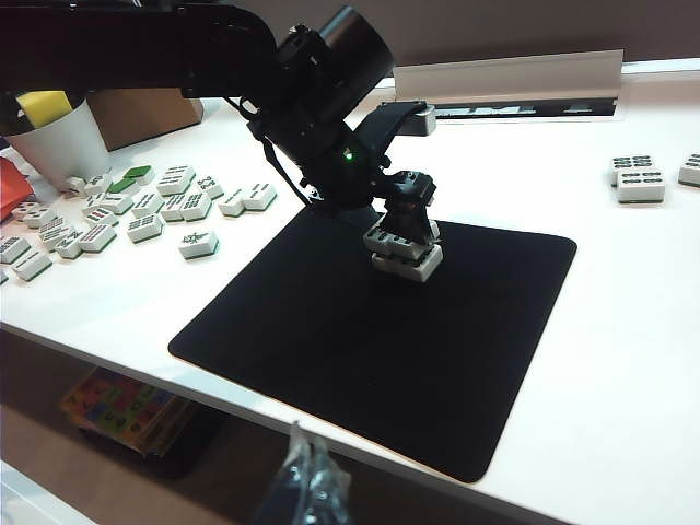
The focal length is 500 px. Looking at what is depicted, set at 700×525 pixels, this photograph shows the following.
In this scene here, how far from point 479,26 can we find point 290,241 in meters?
0.490

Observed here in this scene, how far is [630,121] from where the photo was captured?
2.211 ft

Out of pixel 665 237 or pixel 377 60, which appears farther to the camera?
pixel 665 237

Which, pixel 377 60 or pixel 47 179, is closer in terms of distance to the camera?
pixel 377 60

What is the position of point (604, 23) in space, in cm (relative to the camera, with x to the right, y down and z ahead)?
(36.6, -35.1, 73.7)

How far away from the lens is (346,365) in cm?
46.9

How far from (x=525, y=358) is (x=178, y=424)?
1.149 metres

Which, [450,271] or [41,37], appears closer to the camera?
[41,37]

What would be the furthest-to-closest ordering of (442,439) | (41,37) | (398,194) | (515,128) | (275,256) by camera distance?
(515,128) > (275,256) > (398,194) > (442,439) > (41,37)

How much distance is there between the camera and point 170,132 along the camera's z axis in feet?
3.577

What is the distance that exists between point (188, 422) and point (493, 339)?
1135 mm

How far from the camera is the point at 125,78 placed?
13.18 inches

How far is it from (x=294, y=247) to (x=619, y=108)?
0.497 meters

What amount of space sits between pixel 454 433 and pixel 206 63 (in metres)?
0.329

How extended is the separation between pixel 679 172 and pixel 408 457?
43.3 centimetres

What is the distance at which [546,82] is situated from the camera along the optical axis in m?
0.792

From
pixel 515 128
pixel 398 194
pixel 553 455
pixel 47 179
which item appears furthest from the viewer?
pixel 47 179

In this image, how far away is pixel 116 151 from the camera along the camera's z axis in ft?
3.550

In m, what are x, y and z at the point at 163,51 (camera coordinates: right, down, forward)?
(-0.129, -0.140, 0.334)

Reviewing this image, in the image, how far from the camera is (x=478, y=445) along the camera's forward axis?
1.243 ft

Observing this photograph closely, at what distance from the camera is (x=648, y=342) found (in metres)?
0.412

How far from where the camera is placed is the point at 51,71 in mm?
318

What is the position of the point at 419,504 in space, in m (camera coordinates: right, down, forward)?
(0.143, 0.554, 1.136)
